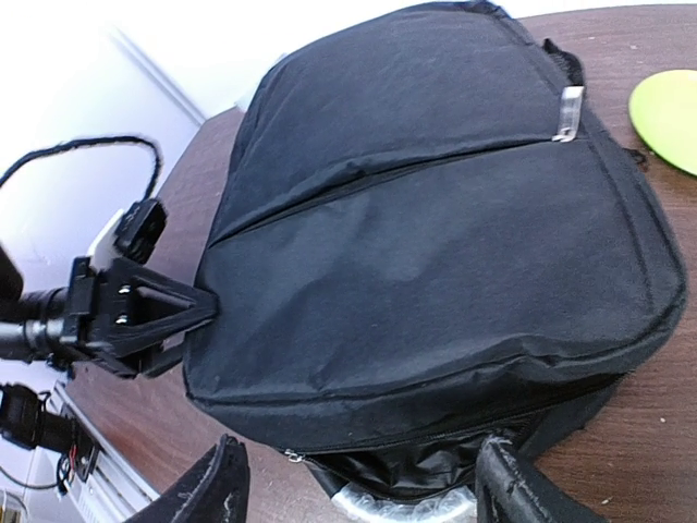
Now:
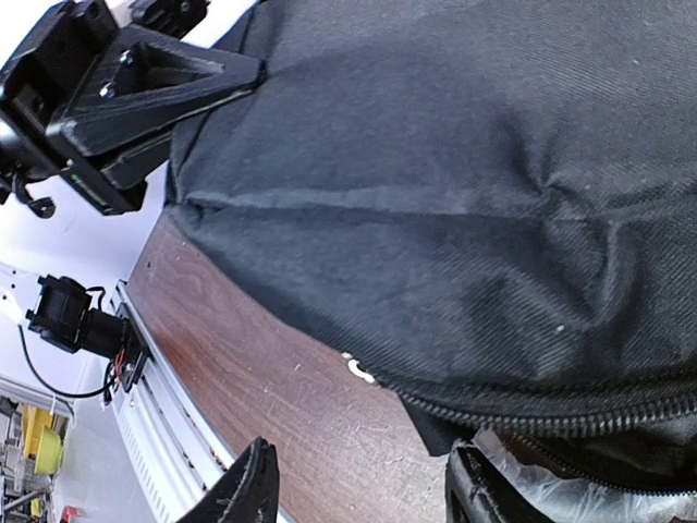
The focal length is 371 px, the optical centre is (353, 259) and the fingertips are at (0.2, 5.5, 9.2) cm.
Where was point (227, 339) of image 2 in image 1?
[169, 432]
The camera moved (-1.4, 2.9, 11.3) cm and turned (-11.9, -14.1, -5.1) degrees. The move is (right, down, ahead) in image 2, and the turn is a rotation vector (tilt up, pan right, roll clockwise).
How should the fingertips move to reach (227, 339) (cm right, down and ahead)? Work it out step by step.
Match in image 1: (169, 432)
Lens distortion: too large to triangulate
Depth: about 30.0 cm
Right of the camera: about -10.9 cm
Down from the camera: about 6.9 cm
From the fingertips = (right, down, depth) - fingertips = (-10.9, 6.9, 30.0) - (0.2, 5.5, 9.2) = (-11.1, 1.4, 20.8) cm
If I closed now, would that point be between the fingertips? no
